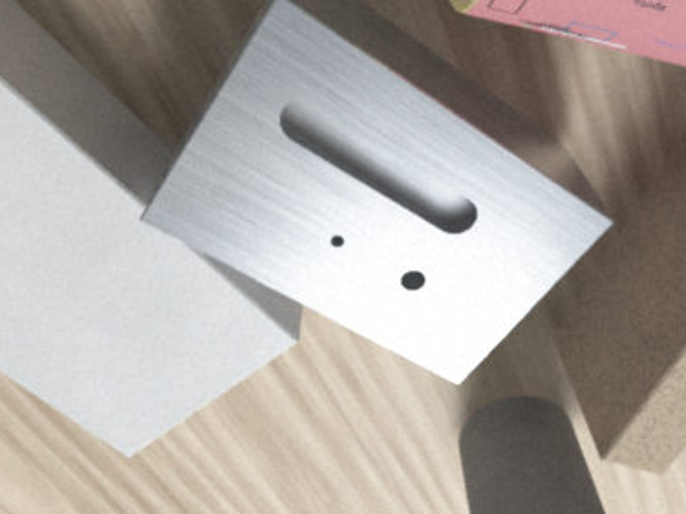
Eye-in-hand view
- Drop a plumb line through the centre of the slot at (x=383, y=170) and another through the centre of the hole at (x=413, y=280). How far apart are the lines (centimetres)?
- About 4 cm.
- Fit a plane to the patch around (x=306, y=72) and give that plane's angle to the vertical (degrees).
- About 90 degrees.
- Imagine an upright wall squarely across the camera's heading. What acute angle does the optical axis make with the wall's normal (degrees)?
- About 58 degrees.
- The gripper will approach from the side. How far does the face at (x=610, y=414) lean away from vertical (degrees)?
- About 0 degrees.
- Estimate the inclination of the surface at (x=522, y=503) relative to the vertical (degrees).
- About 0 degrees.
